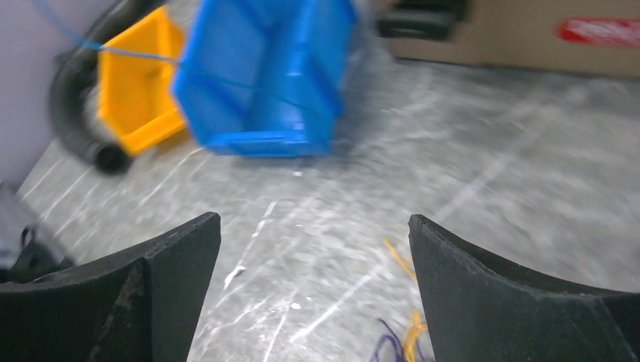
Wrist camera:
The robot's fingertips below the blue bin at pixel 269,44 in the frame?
Yes.

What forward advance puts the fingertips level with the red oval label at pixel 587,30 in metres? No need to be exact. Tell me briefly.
About 0.16 metres, forward only.

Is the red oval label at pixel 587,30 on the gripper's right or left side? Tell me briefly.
Right, that's it.

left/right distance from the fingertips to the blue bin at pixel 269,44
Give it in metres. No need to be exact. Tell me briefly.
Looks like 0.08 metres to the left.

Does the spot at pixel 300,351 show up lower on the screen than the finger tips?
Yes.

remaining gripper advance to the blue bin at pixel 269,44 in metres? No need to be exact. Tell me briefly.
0.36 metres ahead.

